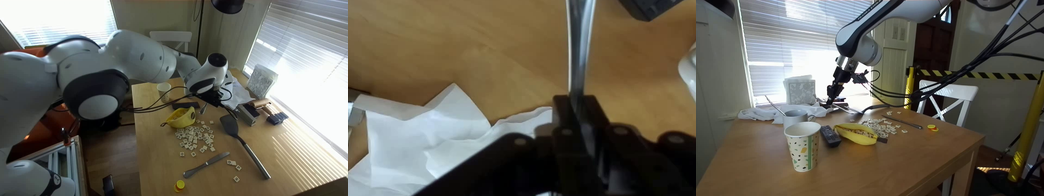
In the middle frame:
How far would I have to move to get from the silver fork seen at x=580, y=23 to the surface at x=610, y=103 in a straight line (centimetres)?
19 centimetres
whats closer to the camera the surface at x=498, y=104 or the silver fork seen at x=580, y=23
the silver fork seen at x=580, y=23
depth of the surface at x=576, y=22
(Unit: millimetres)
148 millimetres
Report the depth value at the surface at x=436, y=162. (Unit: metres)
0.33 metres
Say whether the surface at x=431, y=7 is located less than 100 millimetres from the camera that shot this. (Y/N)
N
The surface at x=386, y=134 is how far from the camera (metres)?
0.29 metres
